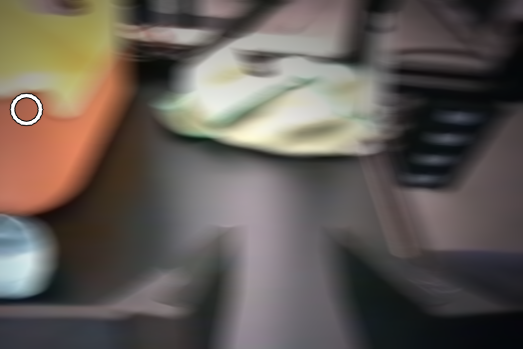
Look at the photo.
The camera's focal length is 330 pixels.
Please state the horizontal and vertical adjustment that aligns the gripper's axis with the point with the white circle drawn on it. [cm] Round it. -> Left by 16 cm / up by 3 cm
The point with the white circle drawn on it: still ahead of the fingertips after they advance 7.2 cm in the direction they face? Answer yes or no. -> Yes
